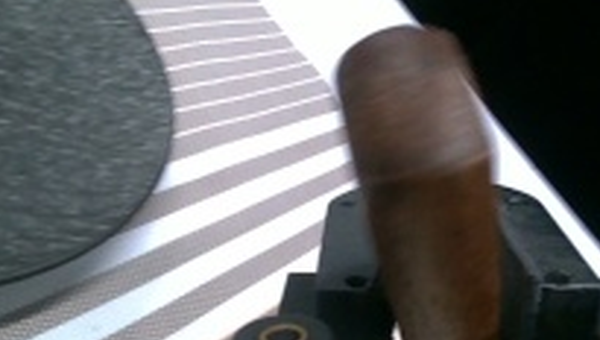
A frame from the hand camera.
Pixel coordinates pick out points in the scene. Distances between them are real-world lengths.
distance from the point at (x=141, y=262) to the point at (x=39, y=212) is roughly 4.5 cm
distance from the point at (x=130, y=124) to the point at (x=490, y=315) is roughly 21.9 cm
distance from the point at (x=282, y=244) to the point at (x=226, y=291) is roughly 4.4 cm
Of the two, the point at (x=226, y=291) and the point at (x=490, y=315), the one nearest the camera is the point at (x=490, y=315).
The camera's distance to the point at (x=141, y=262) is greater than its distance to the point at (x=411, y=221) by 19.0 cm.
Of the point at (x=39, y=212) and the point at (x=282, y=244), the camera is closer to the point at (x=39, y=212).
Seen from the camera, the point at (x=130, y=124) lies at a depth of 27.1 cm.
